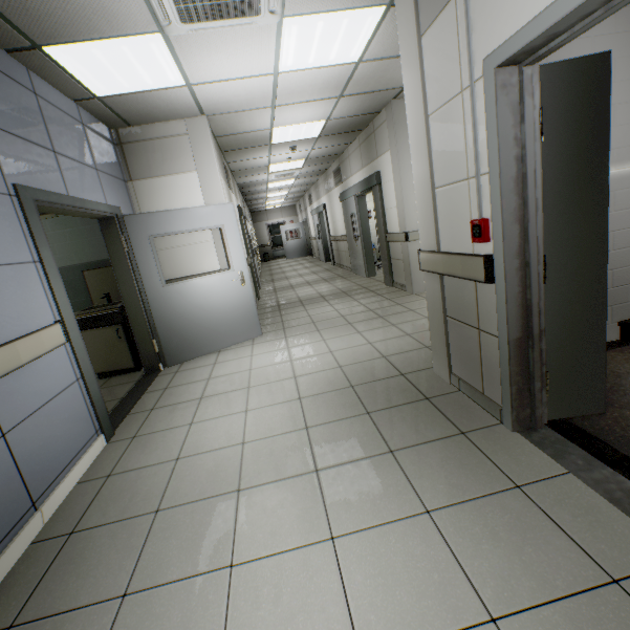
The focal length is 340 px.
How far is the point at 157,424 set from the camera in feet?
10.3

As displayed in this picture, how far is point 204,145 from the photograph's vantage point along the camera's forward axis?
474 cm

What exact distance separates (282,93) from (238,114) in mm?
816

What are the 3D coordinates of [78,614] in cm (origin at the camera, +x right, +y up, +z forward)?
(-107, -135, 153)

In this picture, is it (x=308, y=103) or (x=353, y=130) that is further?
(x=353, y=130)

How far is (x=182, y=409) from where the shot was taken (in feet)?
10.9

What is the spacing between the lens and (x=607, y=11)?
1.26m

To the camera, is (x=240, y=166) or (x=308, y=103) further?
(x=240, y=166)

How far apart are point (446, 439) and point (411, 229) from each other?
14.8ft

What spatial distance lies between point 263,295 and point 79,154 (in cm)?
593

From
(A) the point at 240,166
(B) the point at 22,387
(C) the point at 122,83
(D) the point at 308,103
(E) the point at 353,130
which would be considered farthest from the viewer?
(A) the point at 240,166

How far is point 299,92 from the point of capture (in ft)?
14.7

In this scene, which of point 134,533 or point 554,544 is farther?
point 134,533

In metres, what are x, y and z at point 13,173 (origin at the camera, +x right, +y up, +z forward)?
(-2.26, 1.06, 2.46)

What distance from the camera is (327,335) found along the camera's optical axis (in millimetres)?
4768

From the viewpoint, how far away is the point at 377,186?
6687mm

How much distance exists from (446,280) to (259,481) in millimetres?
1984

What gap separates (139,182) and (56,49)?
208cm

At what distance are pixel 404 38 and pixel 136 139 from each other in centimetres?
386

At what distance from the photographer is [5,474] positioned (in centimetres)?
193

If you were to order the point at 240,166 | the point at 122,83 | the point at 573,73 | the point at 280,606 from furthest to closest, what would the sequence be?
the point at 240,166
the point at 122,83
the point at 573,73
the point at 280,606

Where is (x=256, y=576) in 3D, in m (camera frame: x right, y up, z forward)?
(-0.27, -1.20, 1.56)

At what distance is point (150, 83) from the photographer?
139 inches
